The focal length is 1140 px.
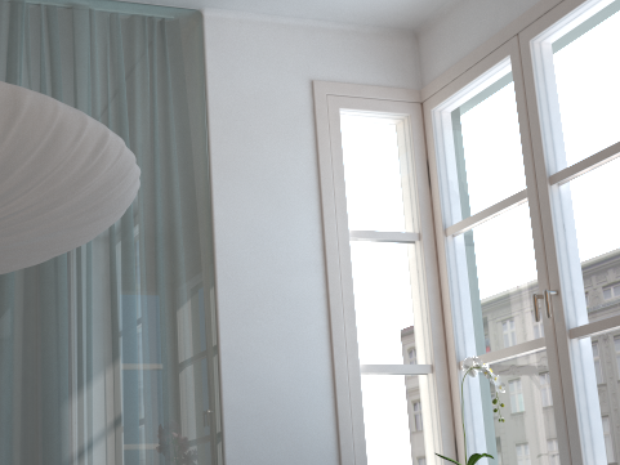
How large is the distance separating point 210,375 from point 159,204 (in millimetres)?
660

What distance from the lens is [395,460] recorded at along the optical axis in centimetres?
3165

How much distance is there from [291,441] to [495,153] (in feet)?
89.9

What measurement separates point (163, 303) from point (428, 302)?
1.09 metres

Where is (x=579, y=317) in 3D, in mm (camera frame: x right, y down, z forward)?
(8663, 2755, 37926)

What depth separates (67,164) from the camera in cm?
236

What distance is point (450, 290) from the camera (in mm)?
4536

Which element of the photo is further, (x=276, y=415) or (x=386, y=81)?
(x=386, y=81)

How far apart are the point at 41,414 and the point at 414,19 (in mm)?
2206

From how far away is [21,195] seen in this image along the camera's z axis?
2.37m

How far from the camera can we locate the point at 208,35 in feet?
14.7

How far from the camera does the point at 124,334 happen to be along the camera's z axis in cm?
401

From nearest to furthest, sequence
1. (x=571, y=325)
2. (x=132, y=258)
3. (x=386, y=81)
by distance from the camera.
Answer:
(x=132, y=258), (x=386, y=81), (x=571, y=325)

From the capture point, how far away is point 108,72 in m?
4.25

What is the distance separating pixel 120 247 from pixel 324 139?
968 mm

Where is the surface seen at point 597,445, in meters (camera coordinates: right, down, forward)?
(9.03, 6.73, 37.11)

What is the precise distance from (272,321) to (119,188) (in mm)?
1737

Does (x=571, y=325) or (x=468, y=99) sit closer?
(x=571, y=325)

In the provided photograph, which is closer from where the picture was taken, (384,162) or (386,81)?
(386,81)

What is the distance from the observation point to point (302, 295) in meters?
4.34

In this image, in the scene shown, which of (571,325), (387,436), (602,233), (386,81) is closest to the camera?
(386,81)

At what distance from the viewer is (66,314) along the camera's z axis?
3945 mm

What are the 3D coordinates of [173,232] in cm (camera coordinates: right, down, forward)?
(-51, 0, 419)
